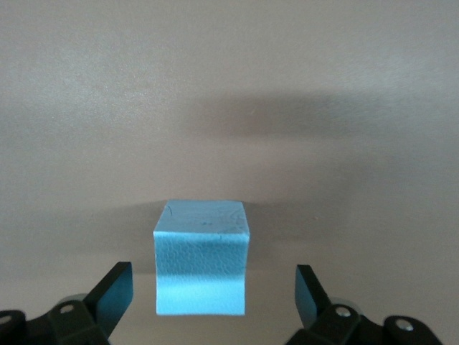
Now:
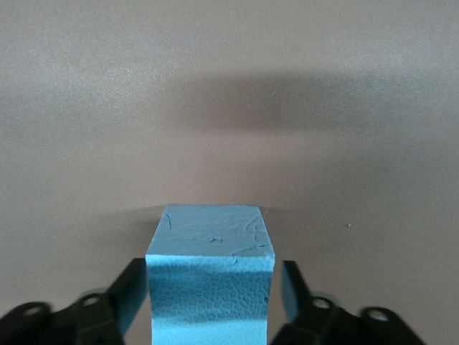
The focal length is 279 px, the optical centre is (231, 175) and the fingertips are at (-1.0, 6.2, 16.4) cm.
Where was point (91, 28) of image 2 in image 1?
[113, 62]
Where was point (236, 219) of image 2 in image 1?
[223, 210]
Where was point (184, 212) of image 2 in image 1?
[182, 205]
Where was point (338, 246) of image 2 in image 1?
[306, 234]
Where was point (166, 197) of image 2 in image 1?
[167, 193]
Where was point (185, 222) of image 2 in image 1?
[183, 211]
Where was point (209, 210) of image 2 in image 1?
[202, 203]
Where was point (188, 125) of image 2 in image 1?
[187, 136]
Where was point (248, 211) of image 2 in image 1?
[233, 205]
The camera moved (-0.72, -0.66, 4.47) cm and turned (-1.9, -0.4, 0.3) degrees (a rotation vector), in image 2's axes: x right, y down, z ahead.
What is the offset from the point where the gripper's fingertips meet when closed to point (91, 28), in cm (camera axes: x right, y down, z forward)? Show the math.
In image 1: (113, 62)
Lens distortion: small
With the camera's turn undone = (113, 62) rotated by (1.9, 0.4, -0.3) degrees = (113, 52)
Disparity in y = 52 - 28 = 24 px
Pixels from centre = 52 - 175 = -123 px
Depth = (focal length · move down - pixels from centre · move ahead) / disparity = (279 · (-0.66) - (-123) · 4.47) / 24 = (-184.14 - (-549.81)) / 24 = 365.67 / 24 = 15.2 cm
Right of the camera = (x - centre x) · depth / focal length = (91 - 231) · 15.2 / 279 = -7.6 cm
Down from the camera = (y - centre y) · depth / focal length = (28 - 175) · 15.2 / 279 = -8.0 cm
From the fingertips = (right, down, depth) - fingertips = (-7.6, -8.0, 15.2) - (-1.0, 6.2, 16.4) = (-6.6, -14.2, -1.2) cm
Between the fingers? no
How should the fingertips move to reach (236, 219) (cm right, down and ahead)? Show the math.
In image 1: (223, 210)
Lens distortion: small
With the camera's turn undone = (223, 210) rotated by (1.9, 0.4, -0.3) degrees = (225, 201)
Disparity in y = 201 - 219 = -18 px
Pixels from centre = 201 - 175 = 26 px
Depth = (focal length · move down - pixels from centre · move ahead) / disparity = (279 · (-0.66) - 26 · 4.47) / (-18) = (-184.14 - 116.22) / (-18) = -300.36 / (-18) = 16.7 cm
Right of the camera = (x - centre x) · depth / focal length = (236 - 231) · 16.7 / 279 = 0.3 cm
Down from the camera = (y - centre y) · depth / focal length = (219 - 175) · 16.7 / 279 = 2.6 cm
From the fingertips = (right, down, depth) - fingertips = (0.3, 2.6, 16.7) - (-1.0, 6.2, 16.4) = (1.3, -3.6, 0.3) cm
Between the fingers? no
